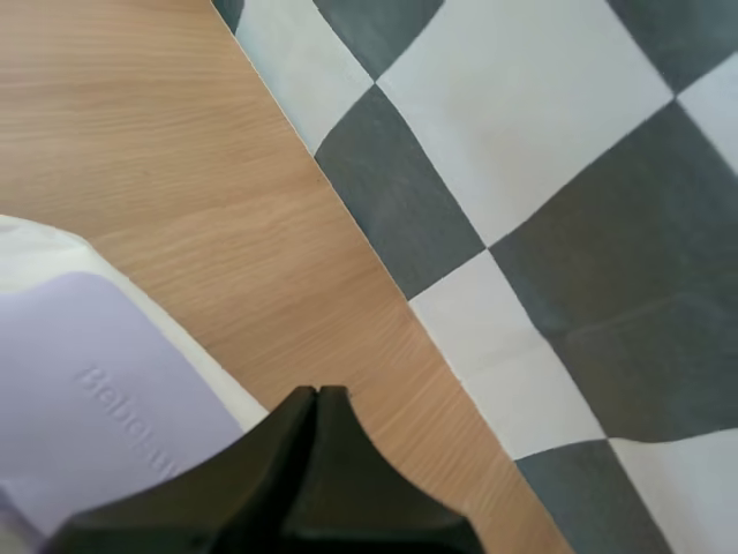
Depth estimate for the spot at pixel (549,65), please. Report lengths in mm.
244 millimeters

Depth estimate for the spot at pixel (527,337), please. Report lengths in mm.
321 millimeters

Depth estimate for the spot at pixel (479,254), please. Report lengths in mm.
327 millimeters

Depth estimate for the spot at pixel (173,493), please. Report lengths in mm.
61 millimeters

